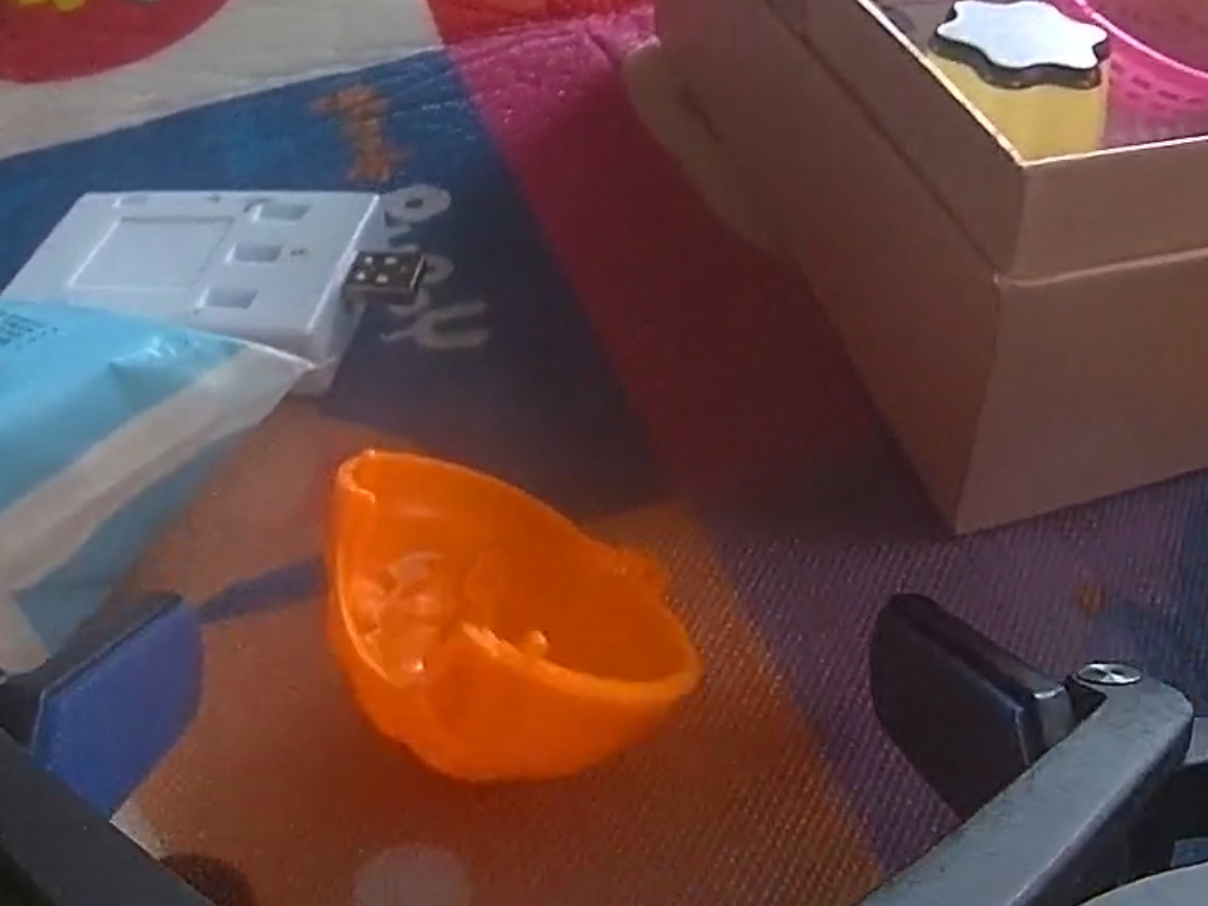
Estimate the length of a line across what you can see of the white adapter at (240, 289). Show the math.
Physical size ≈ 8.9 cm
Opposite edges: (8, 284), (415, 294)
Size in the image = √((415 − 8)² + (294 − 284)²) = 407 px
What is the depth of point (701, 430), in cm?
21.0
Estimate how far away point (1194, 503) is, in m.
0.18
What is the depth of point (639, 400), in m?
0.22
